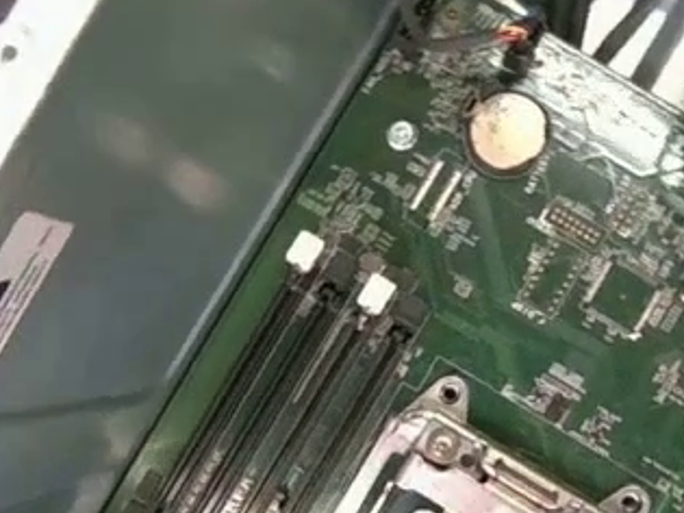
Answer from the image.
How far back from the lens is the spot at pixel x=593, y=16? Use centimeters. Close to 24.7 cm.
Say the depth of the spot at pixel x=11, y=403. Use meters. It's about 0.146 m away.
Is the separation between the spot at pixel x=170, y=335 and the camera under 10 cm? Nope.
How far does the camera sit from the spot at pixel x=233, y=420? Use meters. About 0.227 m from the camera.
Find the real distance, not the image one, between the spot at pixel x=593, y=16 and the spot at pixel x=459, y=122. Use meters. approx 0.055 m
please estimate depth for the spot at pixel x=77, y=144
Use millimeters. Approximately 118 mm.
